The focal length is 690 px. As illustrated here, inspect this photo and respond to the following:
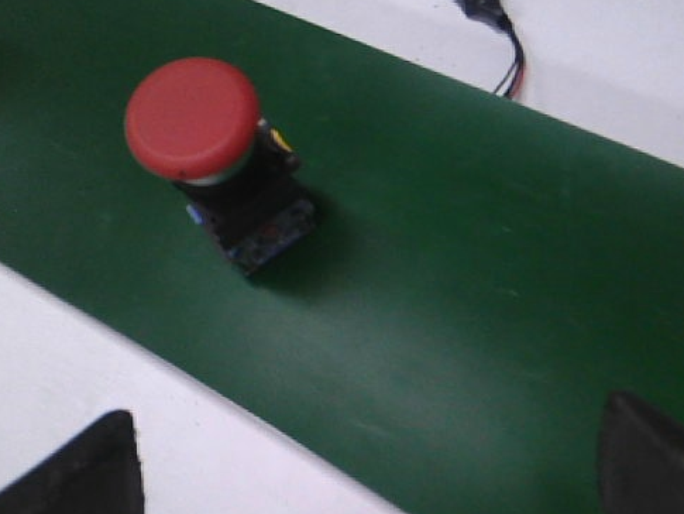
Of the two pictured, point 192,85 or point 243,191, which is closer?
point 192,85

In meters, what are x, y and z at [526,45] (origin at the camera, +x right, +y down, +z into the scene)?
(0.093, -0.106, 0.348)

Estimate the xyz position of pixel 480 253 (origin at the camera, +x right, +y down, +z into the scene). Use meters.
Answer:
(0.048, -0.001, 0.240)

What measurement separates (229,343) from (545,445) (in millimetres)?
111

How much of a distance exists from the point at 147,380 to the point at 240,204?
0.432 ft

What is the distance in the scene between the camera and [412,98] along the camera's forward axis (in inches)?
10.51

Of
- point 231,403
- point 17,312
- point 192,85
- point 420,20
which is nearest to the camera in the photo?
point 192,85

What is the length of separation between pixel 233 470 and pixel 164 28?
188 mm

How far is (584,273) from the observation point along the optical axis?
0.231 m

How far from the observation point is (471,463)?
21.5 centimetres

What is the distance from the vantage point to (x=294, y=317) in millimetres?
243

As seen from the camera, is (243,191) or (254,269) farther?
(254,269)

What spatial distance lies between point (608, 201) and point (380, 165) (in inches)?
3.26

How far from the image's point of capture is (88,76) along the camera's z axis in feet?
0.956

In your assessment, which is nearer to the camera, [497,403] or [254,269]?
[497,403]

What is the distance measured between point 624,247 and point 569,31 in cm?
16.1

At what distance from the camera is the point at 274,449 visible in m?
0.296

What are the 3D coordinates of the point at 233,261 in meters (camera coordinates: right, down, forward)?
(-0.038, 0.002, 0.246)

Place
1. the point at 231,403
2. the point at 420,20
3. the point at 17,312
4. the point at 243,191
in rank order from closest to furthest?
the point at 243,191
the point at 231,403
the point at 17,312
the point at 420,20

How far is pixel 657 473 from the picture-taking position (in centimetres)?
9.3

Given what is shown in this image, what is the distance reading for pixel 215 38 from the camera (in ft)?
0.961

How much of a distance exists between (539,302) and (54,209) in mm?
186

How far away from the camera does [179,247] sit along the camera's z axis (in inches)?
10.27
